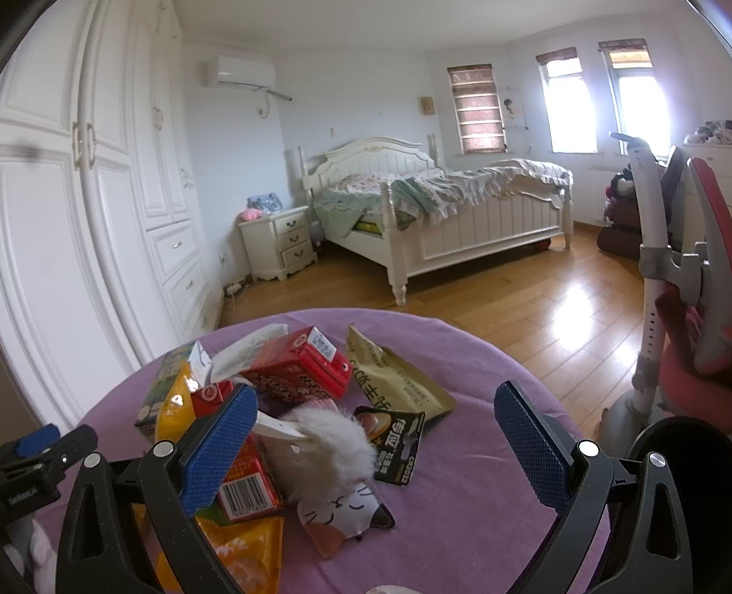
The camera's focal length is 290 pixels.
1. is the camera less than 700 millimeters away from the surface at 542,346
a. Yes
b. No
b
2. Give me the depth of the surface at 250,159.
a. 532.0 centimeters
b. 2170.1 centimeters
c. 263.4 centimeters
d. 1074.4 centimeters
c
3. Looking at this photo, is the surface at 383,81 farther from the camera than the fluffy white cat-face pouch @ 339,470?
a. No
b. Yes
b
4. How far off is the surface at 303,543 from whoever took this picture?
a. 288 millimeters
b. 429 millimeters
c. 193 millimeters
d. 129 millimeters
d
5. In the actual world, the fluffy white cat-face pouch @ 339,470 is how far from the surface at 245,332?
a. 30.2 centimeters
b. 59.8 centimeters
a
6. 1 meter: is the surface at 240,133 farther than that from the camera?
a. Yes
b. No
a
